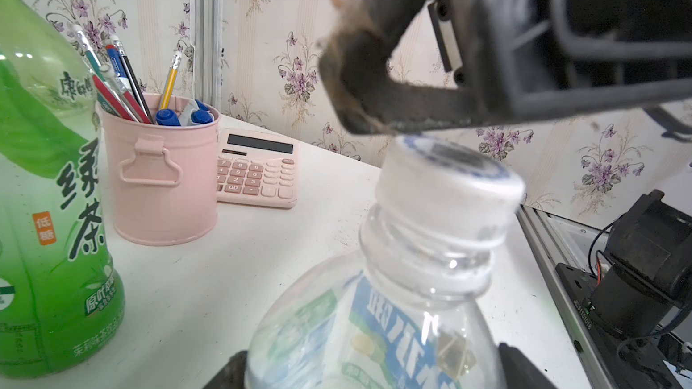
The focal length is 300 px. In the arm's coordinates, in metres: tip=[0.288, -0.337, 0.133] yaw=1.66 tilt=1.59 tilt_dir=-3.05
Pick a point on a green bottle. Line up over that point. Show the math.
Green bottle: pixel (26, 161)
Spot straight below the gripper: (379, 364)
Error right in the picture: about -0.162 m
Error up in the picture: about 0.062 m
Picture right, in the arm's axes = (cos(yaw), sin(yaw)) = (cos(1.66), sin(1.66)) = (-0.089, 0.996)
Picture up, in the arm's axes = (-sin(yaw), cos(yaw)) = (-0.996, -0.089)
Move = error right * picture right + error up * picture up = -0.162 * (-0.089, 0.996) + 0.062 * (-0.996, -0.089) = (-0.047, -0.167) m
Target = tip + move = (0.288, -0.337) + (-0.047, -0.167) = (0.241, -0.504) m
Length of the move = sqrt((-0.047)^2 + (-0.167)^2) = 0.173 m
Lined up to begin with (within 0.02 m)? 0.173 >= 0.02, so no
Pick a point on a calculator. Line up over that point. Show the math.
Calculator: pixel (257, 171)
Spot straight below the gripper: (379, 364)
Error right in the picture: about -0.149 m
Error up in the picture: about 0.337 m
Picture right, in the arm's axes = (cos(yaw), sin(yaw)) = (cos(1.66), sin(1.66)) = (-0.089, 0.996)
Picture up, in the arm's axes = (-sin(yaw), cos(yaw)) = (-0.996, -0.089)
Move = error right * picture right + error up * picture up = -0.149 * (-0.089, 0.996) + 0.337 * (-0.996, -0.089) = (-0.322, -0.178) m
Target = tip + move = (0.288, -0.337) + (-0.322, -0.178) = (-0.034, -0.515) m
Length of the move = sqrt((-0.322)^2 + (-0.178)^2) = 0.368 m
Lined up to begin with (within 0.02 m)? 0.368 >= 0.02, so no
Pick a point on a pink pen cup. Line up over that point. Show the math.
Pink pen cup: pixel (163, 180)
Spot straight below the gripper: (379, 364)
Error right in the picture: about -0.180 m
Error up in the picture: about 0.181 m
Picture right, in the arm's axes = (cos(yaw), sin(yaw)) = (cos(1.66), sin(1.66)) = (-0.089, 0.996)
Picture up, in the arm's axes = (-sin(yaw), cos(yaw)) = (-0.996, -0.089)
Move = error right * picture right + error up * picture up = -0.180 * (-0.089, 0.996) + 0.181 * (-0.996, -0.089) = (-0.164, -0.195) m
Target = tip + move = (0.288, -0.337) + (-0.164, -0.195) = (0.124, -0.532) m
Length of the move = sqrt((-0.164)^2 + (-0.195)^2) = 0.255 m
Lined up to begin with (within 0.02 m)? 0.255 >= 0.02, so no
